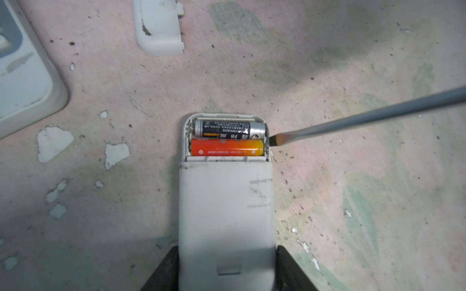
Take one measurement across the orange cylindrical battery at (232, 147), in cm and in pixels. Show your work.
True size ≈ 4.1 cm
Edge pixels: (190, 147), (262, 148)
Size in the image = √((262 − 190)² + (148 − 147)²) = 72 px
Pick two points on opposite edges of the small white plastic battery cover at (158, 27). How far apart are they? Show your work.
True size ≈ 2.8 cm
Edge pixels: (134, 28), (179, 27)
Size in the image = √((179 − 134)² + (28 − 27)²) = 45 px
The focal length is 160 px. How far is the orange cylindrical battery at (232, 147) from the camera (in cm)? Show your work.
Distance = focal length × true size / size in the image = 160 × 4.1 / 72 = 9.1 cm
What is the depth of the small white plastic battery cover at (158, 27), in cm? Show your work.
Distance = focal length × true size / size in the image = 160 × 2.8 / 45 = 10.0 cm
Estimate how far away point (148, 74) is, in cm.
10.4
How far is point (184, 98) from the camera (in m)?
0.105
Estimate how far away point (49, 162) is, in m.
0.090
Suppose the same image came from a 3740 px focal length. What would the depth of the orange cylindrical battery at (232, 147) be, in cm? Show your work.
Distance = focal length × true size / size in the image = 3740 × 4.1 / 72 = 213.0 cm
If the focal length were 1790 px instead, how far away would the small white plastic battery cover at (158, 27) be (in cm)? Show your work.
Distance = focal length × true size / size in the image = 1790 × 2.8 / 45 = 111.4 cm
